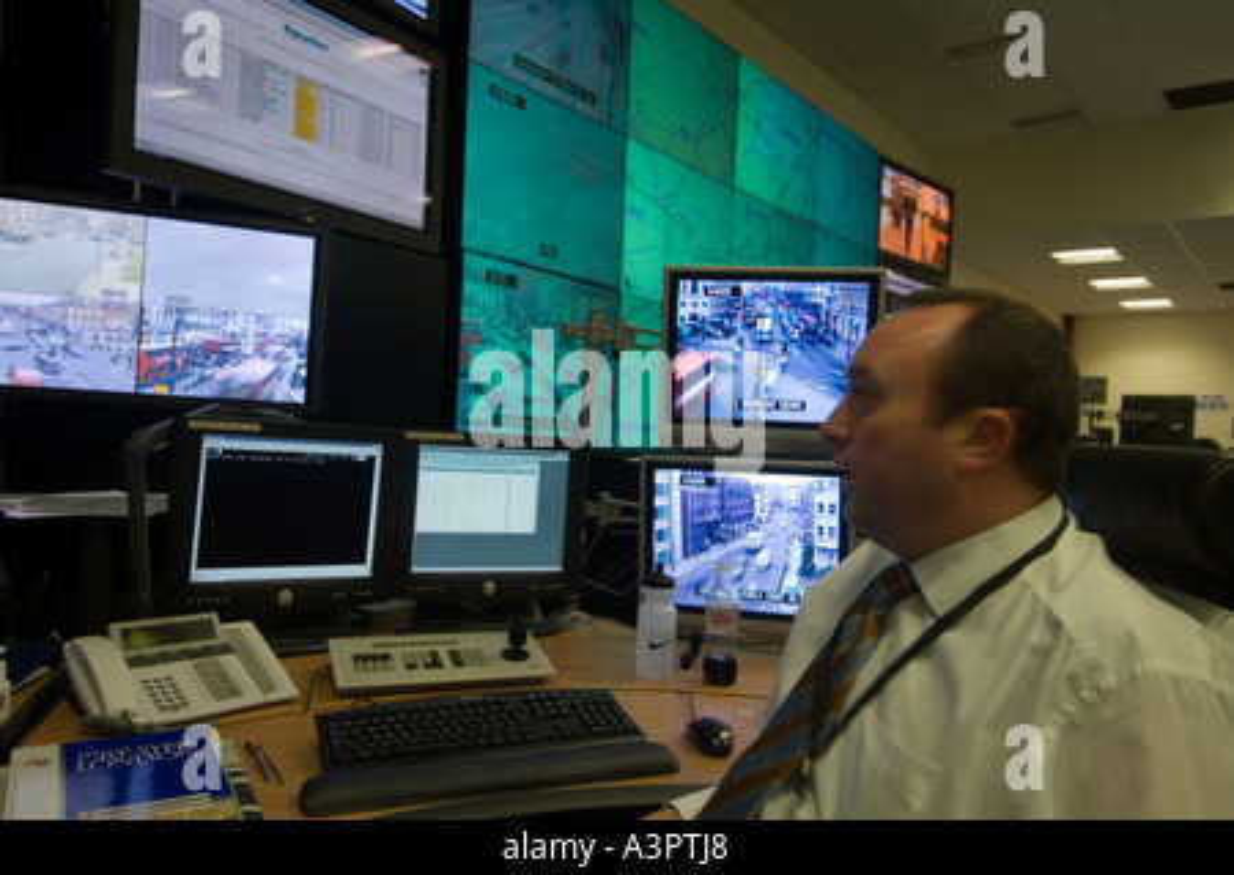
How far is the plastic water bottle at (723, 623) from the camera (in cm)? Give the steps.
Edges: (724, 560), (718, 687)
Real span across the view ~ 26.6 cm
Apparent span = sqrt((724 - 718)**2 + (687 - 560)**2) = 127 px
Focal length ~ 810 px
Depth = focal length * real span / apparent span = 810 * 26.6 / 127 = 169.7 cm
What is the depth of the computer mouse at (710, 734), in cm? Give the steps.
Edges: (686, 737), (735, 737)
Real span across the view ~ 7.4 cm
Apparent span = 735 - 686 = 49 px
Depth = focal length * real span / apparent span = 810 * 7.4 / 49 = 122.3 cm
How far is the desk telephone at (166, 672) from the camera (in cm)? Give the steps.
Edges: (70, 690), (276, 654)
Real span across the view ~ 32.5 cm
Apparent span = sqrt((276 - 70)**2 + (690 - 654)**2) = 209 px
Depth = focal length * real span / apparent span = 810 * 32.5 / 209 = 126.0 cm
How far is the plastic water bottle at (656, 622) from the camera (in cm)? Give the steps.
Edges: (658, 564), (655, 679)
Real span across the view ~ 22.2 cm
Apparent span = sqrt((658 - 655)**2 + (679 - 564)**2) = 115 px
Depth = focal length * real span / apparent span = 810 * 22.2 / 115 = 156.4 cm
